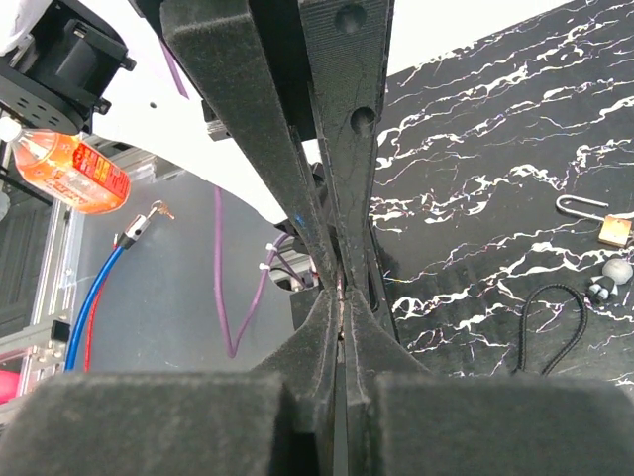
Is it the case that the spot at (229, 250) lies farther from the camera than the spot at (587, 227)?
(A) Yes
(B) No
(A) Yes
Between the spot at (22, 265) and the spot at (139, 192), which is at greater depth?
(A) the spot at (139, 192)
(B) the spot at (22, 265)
(B) the spot at (22, 265)
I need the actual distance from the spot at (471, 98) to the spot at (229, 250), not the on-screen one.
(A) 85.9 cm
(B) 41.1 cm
(B) 41.1 cm
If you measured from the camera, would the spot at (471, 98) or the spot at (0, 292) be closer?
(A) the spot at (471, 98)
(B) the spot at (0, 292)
(A) the spot at (471, 98)
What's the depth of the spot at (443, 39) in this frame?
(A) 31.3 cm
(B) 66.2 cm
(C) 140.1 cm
(B) 66.2 cm
